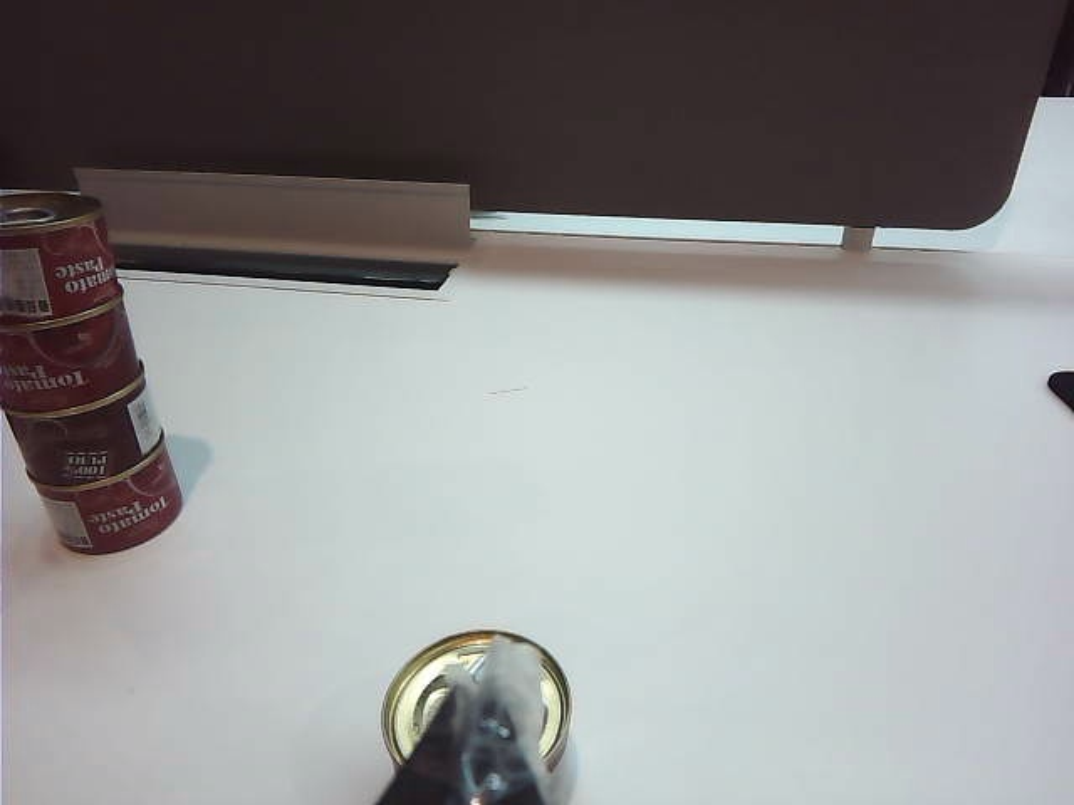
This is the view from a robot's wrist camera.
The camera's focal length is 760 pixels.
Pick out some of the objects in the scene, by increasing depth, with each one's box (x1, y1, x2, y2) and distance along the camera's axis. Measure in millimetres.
red tomato paste can: [0, 193, 119, 324], 274 mm
red tomato paste can: [0, 297, 139, 413], 293 mm
red tomato paste can: [7, 372, 161, 486], 311 mm
red tomato paste can: [30, 436, 183, 553], 327 mm
dark brown panel: [0, 0, 1064, 228], 565 mm
black plastic object: [116, 245, 455, 290], 599 mm

